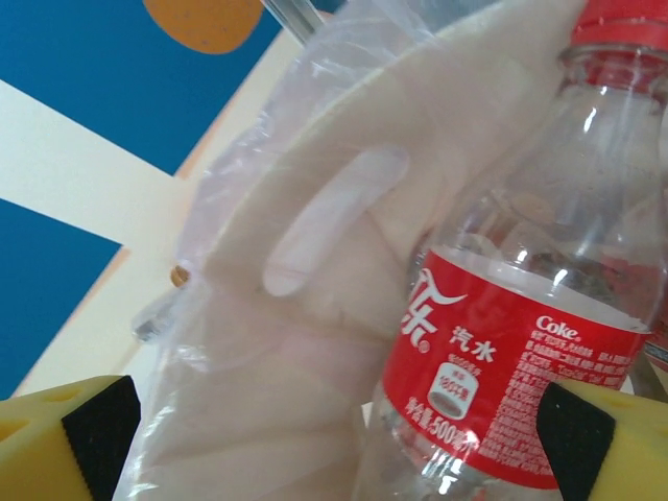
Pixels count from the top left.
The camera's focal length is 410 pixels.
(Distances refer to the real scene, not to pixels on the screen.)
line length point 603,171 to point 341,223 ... 4 inches
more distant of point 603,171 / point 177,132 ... Point 177,132
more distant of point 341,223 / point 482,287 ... Point 341,223
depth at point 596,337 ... 5 inches
